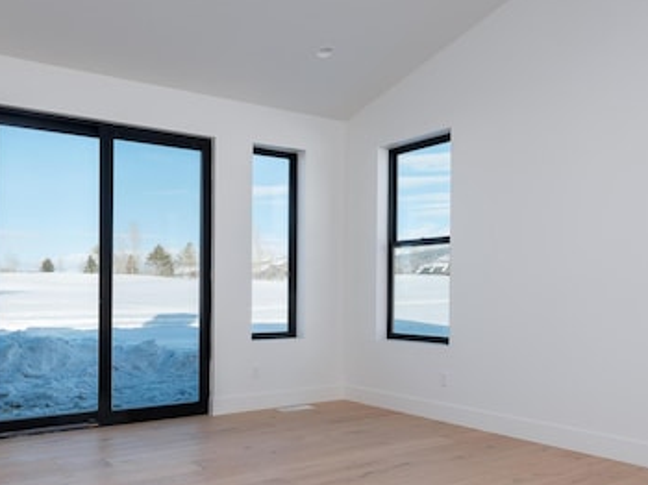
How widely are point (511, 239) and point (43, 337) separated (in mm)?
3402

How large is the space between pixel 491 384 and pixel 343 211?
2239mm

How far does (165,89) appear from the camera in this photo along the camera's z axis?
16.9 feet

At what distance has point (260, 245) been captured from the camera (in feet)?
18.9

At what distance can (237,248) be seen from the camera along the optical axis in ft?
17.9

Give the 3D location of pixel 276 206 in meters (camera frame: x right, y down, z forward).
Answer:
(-0.43, -0.31, 5.94)

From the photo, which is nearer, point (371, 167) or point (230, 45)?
point (230, 45)

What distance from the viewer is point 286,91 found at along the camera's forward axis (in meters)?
5.50

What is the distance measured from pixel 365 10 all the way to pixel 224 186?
5.80 feet

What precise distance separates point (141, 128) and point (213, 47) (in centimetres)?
87

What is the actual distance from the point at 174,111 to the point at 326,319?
7.39 ft

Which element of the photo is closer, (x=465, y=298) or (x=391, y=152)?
(x=465, y=298)

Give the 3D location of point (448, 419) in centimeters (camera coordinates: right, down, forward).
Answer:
(97, 137, 491)

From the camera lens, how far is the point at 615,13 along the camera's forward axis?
163 inches

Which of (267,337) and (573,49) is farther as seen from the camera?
(267,337)

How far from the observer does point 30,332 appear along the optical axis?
14.7 ft

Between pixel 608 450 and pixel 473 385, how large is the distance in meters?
1.11

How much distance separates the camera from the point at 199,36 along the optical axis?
4.56m

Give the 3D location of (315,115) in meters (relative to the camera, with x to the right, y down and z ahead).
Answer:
(-0.08, -1.13, 6.04)

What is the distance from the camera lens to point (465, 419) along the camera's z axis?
4.79m

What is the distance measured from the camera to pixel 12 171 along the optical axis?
178 inches
